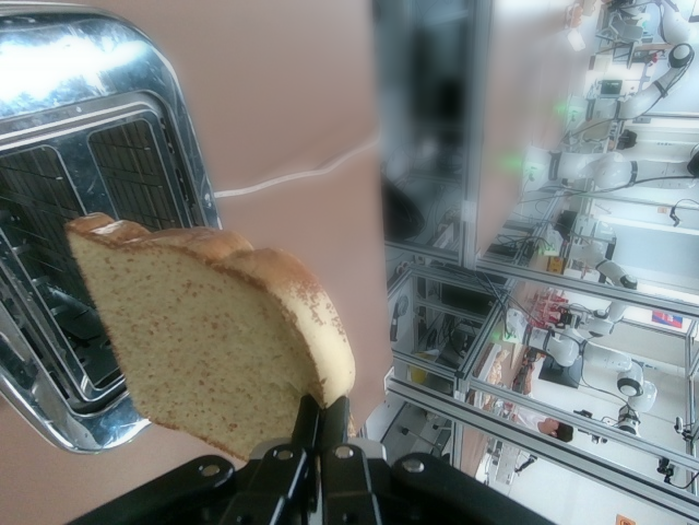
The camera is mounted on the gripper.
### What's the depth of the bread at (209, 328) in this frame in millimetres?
Approx. 170 millimeters.

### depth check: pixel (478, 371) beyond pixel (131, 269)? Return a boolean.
True

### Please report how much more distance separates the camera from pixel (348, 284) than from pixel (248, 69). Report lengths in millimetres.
Approx. 320 millimeters.

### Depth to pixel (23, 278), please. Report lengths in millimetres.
Approx. 205 millimeters.

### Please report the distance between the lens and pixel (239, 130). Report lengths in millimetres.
Approx. 522 millimeters.

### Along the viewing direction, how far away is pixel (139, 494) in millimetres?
Approx. 99 millimeters.

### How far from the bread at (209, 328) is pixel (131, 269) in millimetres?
Approx. 44 millimeters.

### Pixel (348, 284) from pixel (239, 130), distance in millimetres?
Approx. 394 millimeters.

